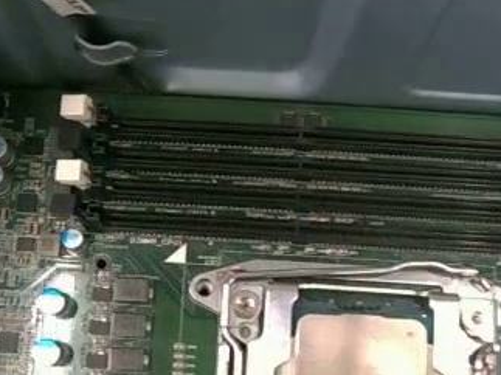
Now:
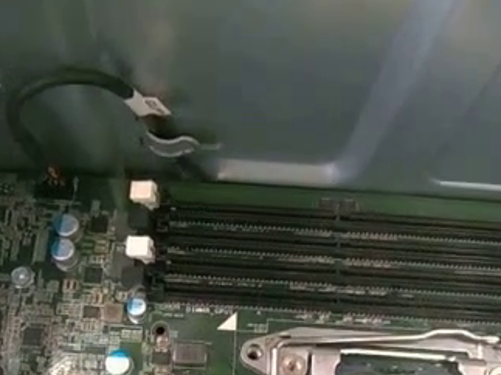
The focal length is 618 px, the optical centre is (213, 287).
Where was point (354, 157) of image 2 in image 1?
[318, 63]
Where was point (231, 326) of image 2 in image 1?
[180, 258]
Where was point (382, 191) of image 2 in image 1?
[354, 103]
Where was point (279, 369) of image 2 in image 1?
[231, 307]
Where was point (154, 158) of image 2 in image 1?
[91, 68]
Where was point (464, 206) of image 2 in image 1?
[447, 120]
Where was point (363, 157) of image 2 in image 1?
[329, 63]
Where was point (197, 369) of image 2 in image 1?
[141, 307]
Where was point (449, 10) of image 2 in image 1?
out of view
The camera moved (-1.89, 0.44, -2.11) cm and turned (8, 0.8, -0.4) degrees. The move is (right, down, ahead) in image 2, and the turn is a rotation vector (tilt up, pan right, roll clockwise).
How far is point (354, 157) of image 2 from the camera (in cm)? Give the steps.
Match in image 1: (318, 63)
Lens distortion: small
Corrected for the turn = (318, 63) rotated by (-8, -0.8, 0.4) degrees = (306, 158)
Disparity in x = 306 - 354 = -48 px
Pixels from centre = 306 - 213 = 93 px
Depth = (focal length · move right - pixels from centre · move ahead) / disparity = (618 · (-1.89) - 93 · (-2.11)) / (-48) = (-1168.02 - (-196.23)) / (-48) = -971.79 / (-48) = 20.2 cm
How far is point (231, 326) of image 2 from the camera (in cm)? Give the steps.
Match in image 1: (180, 258)
Lens distortion: small
Corrected for the turn = (180, 258) rotated by (-8, -0.8, 0.4) degrees = (171, 344)
Disparity in x = 171 - 231 = -60 px
Pixels from centre = 171 - 213 = -42 px
Depth = (focal length · move right - pixels from centre · move ahead) / disparity = (618 · (-1.89) - (-42) · (-2.11)) / (-60) = (-1168.02 - 88.62) / (-60) = -1256.64 / (-60) = 20.9 cm
